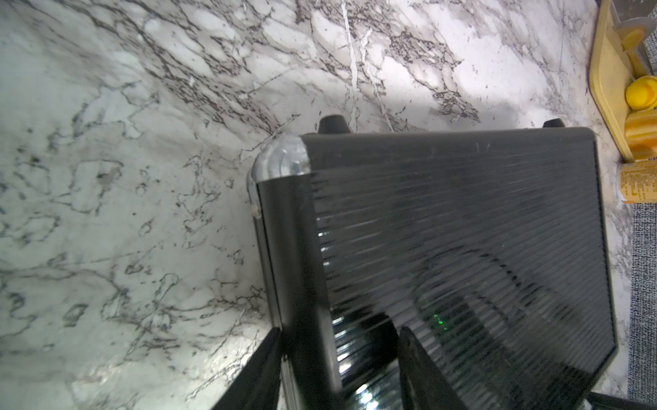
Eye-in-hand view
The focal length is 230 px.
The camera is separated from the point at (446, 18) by 18.8 centimeters.
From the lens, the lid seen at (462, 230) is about 11.1 centimeters away.
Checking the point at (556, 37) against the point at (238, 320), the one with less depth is the point at (238, 320).
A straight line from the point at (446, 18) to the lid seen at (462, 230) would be 17.6 centimeters long.
